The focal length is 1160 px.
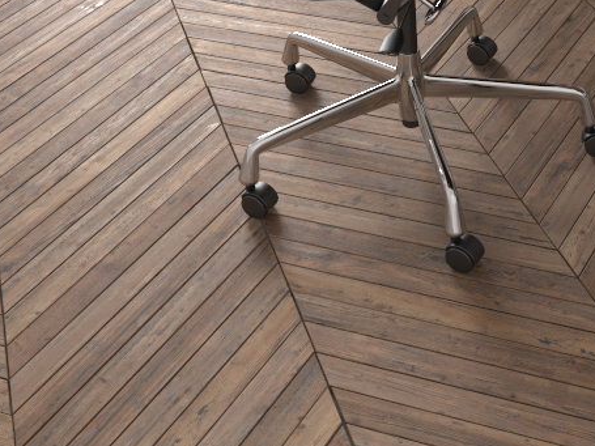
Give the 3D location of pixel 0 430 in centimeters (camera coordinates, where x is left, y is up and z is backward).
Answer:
(42, -29, -180)

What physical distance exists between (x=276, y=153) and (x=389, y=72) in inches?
10.7

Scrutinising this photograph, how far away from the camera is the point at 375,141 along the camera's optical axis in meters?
2.24

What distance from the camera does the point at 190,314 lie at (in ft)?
6.34

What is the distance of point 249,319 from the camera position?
6.26 feet

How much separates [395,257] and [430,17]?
0.44 metres

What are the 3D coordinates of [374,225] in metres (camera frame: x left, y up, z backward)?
(-0.13, 0.00, -2.05)

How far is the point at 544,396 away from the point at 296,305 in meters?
0.44

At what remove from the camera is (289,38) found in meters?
2.31

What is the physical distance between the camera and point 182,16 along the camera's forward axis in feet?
8.81

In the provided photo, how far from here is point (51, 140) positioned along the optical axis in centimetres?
235

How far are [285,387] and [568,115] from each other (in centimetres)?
83

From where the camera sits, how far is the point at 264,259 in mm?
2014

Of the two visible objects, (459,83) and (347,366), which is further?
(459,83)

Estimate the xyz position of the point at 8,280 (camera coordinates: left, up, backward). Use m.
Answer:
(0.48, -0.09, -2.04)

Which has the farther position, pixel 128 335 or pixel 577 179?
pixel 577 179

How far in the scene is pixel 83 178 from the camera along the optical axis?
224 centimetres

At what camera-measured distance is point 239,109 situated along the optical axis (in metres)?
2.37

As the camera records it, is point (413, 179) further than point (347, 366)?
Yes

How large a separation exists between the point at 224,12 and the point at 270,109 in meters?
0.43

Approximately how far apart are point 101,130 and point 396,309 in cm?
79

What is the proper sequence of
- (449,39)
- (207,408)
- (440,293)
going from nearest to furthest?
(207,408)
(440,293)
(449,39)

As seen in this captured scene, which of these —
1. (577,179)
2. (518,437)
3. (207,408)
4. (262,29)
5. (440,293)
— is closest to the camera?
(518,437)
